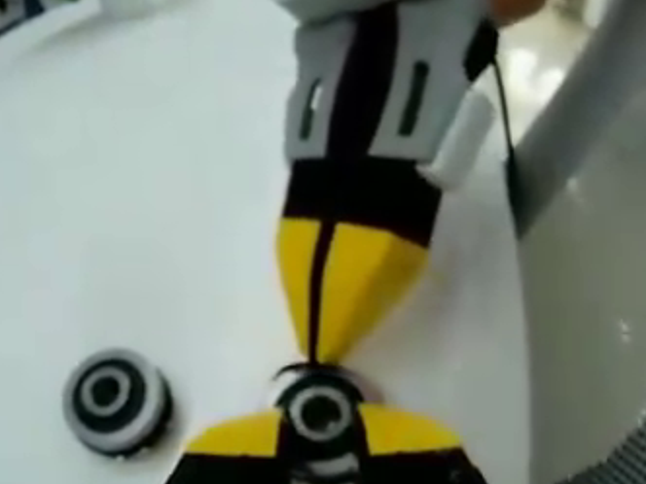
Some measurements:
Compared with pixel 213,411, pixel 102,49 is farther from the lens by 13 inches.
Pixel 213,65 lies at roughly 15 inches from the camera.
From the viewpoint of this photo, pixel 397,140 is 5 inches away.
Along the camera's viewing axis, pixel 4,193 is 10 inches out.
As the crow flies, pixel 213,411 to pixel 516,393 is 5 inches.
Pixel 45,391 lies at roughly 6 inches from the camera.
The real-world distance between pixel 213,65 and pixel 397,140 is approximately 13 inches.
